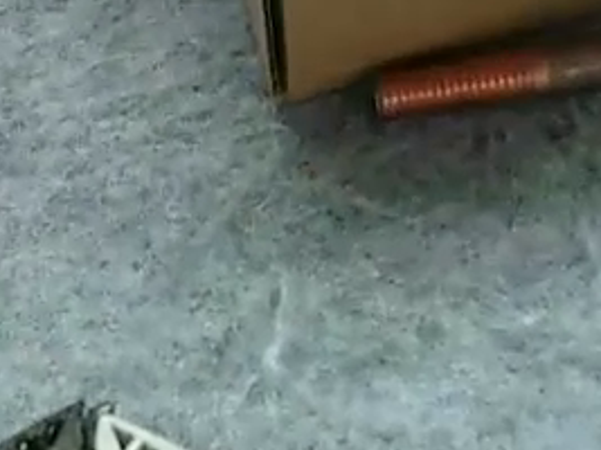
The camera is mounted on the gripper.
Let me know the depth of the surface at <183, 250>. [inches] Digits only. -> 7.1
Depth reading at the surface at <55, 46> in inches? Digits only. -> 8.0
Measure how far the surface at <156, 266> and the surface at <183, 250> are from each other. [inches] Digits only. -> 0.2
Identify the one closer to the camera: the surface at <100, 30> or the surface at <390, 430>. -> surface at <390, 430>
